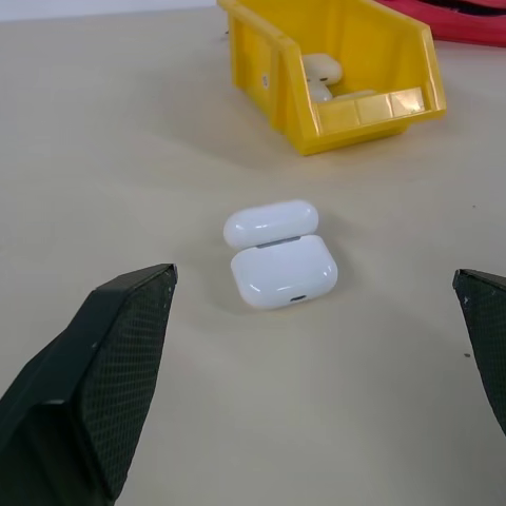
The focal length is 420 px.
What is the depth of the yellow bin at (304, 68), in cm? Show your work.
True span ≈ 16.4 cm
Edge pixels: (234, 82), (432, 45)
Span in the image = √((432 − 234)² + (82 − 45)²) = 201 px
Distance = focal length × true span ÷ span in the image = 420 × 16.4 ÷ 201 = 34.3 cm
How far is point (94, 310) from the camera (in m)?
0.070
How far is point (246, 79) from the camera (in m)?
0.352
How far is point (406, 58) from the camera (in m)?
0.311
